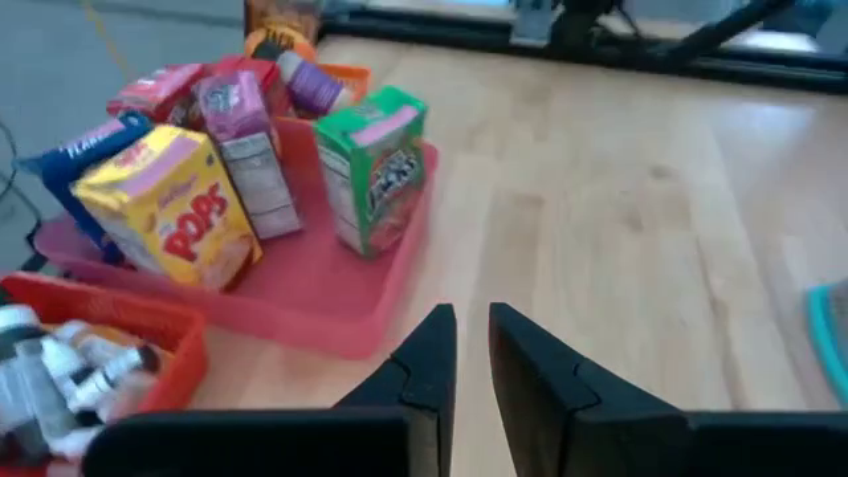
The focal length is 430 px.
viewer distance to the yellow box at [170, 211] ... 266 millimetres
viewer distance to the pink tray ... 339 millimetres
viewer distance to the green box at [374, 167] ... 298 millimetres
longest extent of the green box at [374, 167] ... 121 millimetres
